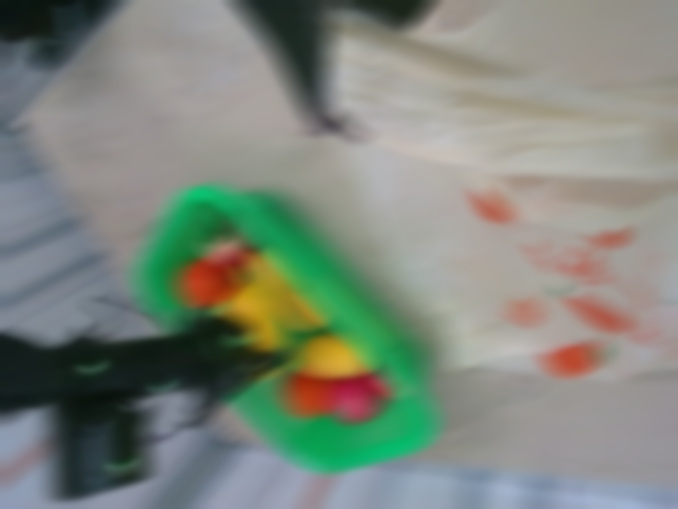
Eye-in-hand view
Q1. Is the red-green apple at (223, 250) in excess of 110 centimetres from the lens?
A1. no

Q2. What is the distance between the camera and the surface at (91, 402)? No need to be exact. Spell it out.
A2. thirty-five centimetres

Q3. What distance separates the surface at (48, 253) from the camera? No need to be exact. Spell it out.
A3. seventy-two centimetres

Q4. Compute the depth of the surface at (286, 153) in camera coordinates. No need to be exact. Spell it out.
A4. forty-six centimetres

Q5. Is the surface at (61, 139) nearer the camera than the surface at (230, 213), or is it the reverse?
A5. the surface at (230, 213)

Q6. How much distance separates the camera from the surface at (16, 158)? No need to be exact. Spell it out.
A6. seventy centimetres

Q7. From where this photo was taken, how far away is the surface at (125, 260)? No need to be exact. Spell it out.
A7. seventy-one centimetres

